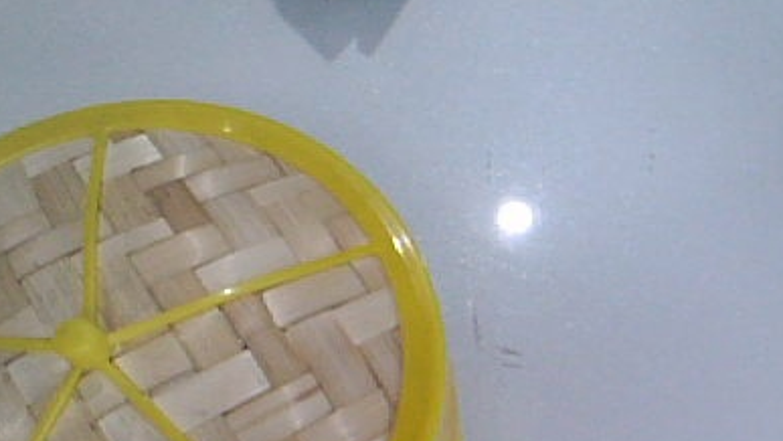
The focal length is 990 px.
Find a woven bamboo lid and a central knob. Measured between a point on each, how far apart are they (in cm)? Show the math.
Woven bamboo lid: at (156, 389), depth ≈ 31.6 cm
Central knob: at (79, 340), depth ≈ 31.6 cm
Gap in the image plane ≈ 2.9 cm
Depth gap = 31.6 − 31.6 = 0.0 cm
Total distance = √(gap in the image plane² + depth gap²) = √(2.9² + 0.0²) = 2.9 cm
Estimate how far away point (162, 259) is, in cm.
33.5
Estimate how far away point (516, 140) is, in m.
0.529
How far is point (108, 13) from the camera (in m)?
0.555
